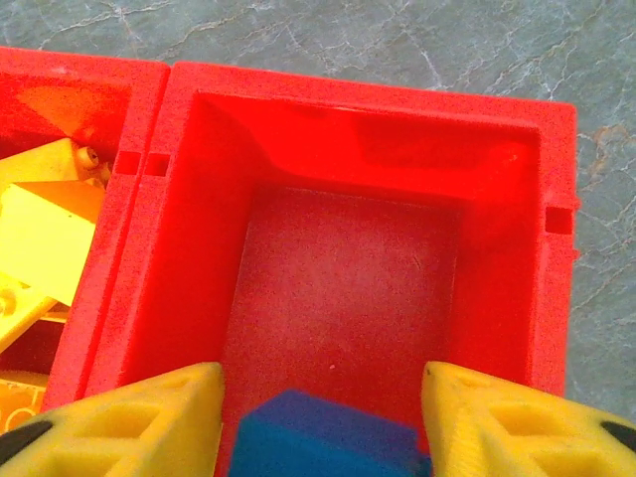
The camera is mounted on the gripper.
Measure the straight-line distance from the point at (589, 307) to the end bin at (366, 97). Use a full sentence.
Measured point to point, the point at (589, 307) and the end bin at (366, 97) are 13.9 cm apart.
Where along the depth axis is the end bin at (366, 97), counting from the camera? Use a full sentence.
In camera coordinates, the end bin at (366, 97) has a depth of 11.2 cm.
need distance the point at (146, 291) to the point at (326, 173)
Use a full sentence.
The point at (326, 173) lies at a distance from the point at (146, 291) of about 8.7 cm.
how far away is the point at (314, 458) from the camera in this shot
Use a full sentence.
In this image, the depth of the point at (314, 458) is roughly 9.1 cm.
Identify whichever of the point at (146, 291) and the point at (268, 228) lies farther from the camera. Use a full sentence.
For the point at (146, 291) versus the point at (268, 228), the deeper object is the point at (268, 228).
